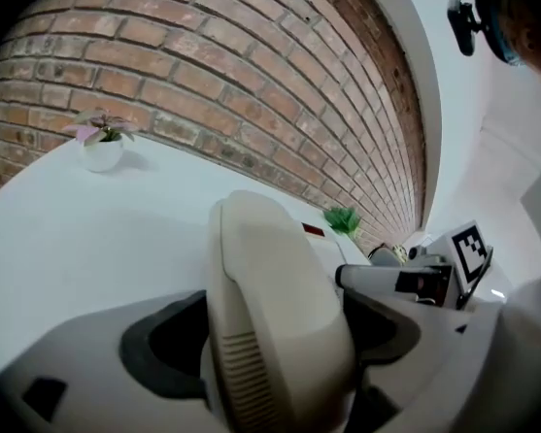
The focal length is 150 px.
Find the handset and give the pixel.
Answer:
(278, 314)

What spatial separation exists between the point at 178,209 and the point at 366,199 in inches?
32.58

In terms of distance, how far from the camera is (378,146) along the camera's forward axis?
1.590 feet

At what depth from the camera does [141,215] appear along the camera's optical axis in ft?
0.423

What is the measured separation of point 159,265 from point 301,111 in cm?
42.3

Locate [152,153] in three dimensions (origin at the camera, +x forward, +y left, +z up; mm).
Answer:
(222, 221, 118)

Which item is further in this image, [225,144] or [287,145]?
[287,145]

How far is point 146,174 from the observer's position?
6.96 inches

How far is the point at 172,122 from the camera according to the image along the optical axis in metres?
0.254

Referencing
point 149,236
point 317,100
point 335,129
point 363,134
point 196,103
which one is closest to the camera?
point 149,236

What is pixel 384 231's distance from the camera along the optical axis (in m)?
1.172

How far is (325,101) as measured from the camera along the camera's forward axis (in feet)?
1.071

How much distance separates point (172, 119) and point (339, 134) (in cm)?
45.6

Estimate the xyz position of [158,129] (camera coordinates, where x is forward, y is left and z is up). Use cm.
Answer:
(25.1, 24.3, 18.9)

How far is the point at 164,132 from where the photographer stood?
0.260m

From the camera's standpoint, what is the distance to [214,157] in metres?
0.338

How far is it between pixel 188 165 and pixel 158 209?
156 millimetres

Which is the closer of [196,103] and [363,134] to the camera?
[196,103]
